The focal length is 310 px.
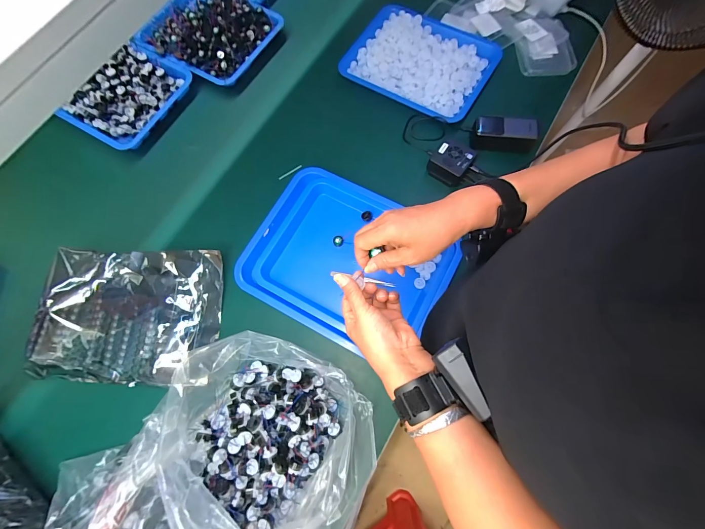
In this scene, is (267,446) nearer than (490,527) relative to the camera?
No

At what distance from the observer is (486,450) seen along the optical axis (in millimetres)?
262

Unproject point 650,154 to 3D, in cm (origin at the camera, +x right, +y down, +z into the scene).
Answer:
(23.2, -8.6, 23.9)

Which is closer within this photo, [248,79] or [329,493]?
[329,493]

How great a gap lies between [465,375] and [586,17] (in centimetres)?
99.3

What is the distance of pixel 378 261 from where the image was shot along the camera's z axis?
37.3cm

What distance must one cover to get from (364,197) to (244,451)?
50.0 centimetres

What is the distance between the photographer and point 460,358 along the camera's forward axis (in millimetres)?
281

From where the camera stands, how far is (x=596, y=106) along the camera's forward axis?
91.5 cm

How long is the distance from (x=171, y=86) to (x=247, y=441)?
2.653ft

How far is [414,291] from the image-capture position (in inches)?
23.84

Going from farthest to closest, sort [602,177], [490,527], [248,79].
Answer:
[248,79] > [602,177] > [490,527]

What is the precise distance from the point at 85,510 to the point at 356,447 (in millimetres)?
420

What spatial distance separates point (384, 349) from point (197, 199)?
2.319 feet

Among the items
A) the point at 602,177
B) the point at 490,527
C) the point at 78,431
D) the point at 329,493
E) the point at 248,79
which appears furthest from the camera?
the point at 248,79

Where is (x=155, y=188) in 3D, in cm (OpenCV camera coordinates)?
(-48.4, -18.7, 75.1)

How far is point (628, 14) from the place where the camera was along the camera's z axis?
61.9 centimetres

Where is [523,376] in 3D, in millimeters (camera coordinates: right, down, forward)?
(118, 77, 211)

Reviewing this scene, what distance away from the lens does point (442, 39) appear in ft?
2.481

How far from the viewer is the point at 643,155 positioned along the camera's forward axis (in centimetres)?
24.7

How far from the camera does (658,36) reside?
0.607 metres

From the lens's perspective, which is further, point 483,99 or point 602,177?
point 483,99

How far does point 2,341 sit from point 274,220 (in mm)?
646
